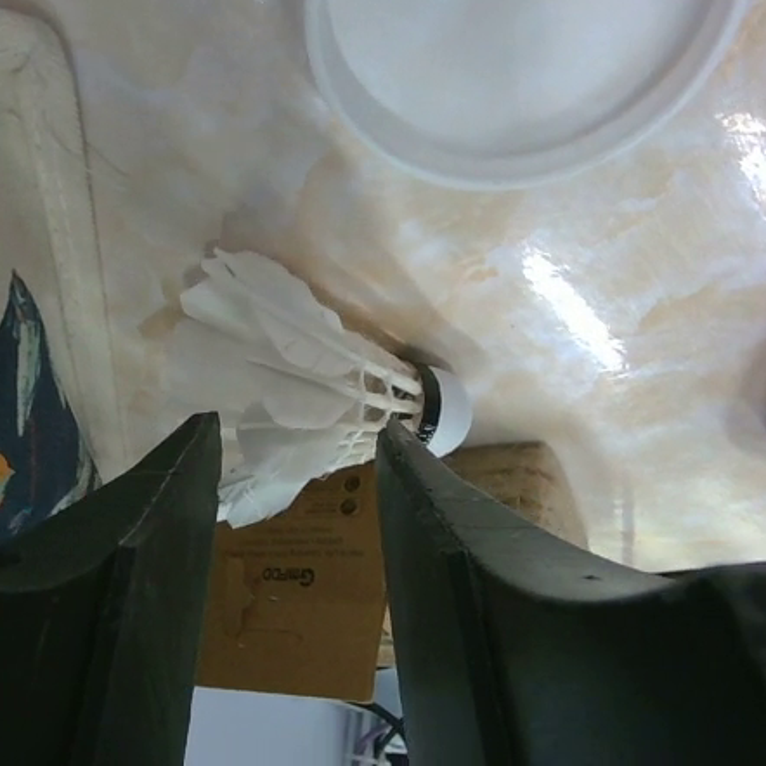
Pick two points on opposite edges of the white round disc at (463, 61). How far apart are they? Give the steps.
True size ≈ 6.9 cm
Opposite edges: (311, 61), (716, 61)
Size in the image = 716 - 311 = 405 px
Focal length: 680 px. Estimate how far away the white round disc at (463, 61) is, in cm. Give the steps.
Depth = focal length · true size / size in the image = 680 · 6.9 / 405 = 11.6 cm
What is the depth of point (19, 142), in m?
0.142
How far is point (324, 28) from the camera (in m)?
0.118
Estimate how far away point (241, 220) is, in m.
0.160
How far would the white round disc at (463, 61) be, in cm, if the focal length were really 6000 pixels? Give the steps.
Depth = focal length · true size / size in the image = 6000 · 6.9 / 405 = 102.2 cm
